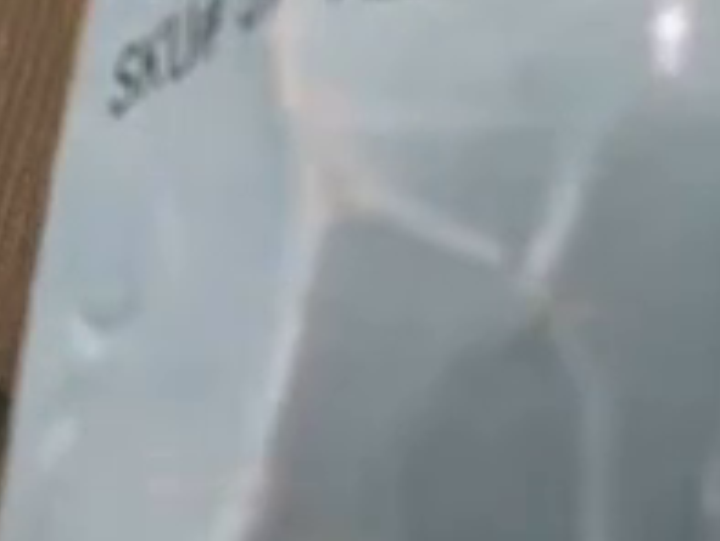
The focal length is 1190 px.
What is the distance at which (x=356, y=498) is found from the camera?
0.054m

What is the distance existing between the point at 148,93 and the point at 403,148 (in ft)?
0.059

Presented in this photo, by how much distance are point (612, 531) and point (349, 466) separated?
0.49 inches

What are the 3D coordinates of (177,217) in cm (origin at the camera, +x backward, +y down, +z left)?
(-6.3, -0.3, 1.0)

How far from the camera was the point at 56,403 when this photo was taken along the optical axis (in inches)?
2.64

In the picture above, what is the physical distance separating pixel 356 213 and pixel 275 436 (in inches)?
0.44

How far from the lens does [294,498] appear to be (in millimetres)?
54

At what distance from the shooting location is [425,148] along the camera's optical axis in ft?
0.189

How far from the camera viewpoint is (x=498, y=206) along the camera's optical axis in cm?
5.7

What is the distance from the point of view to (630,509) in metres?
0.055

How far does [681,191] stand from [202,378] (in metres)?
0.025

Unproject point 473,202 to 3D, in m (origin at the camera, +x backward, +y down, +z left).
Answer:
(-0.057, -0.003, -0.005)

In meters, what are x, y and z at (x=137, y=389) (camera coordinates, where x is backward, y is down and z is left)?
(-0.062, 0.006, 0.012)

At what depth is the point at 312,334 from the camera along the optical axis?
55 mm

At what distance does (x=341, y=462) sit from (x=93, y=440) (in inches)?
0.65

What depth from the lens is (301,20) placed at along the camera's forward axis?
0.200ft

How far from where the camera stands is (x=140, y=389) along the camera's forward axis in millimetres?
62
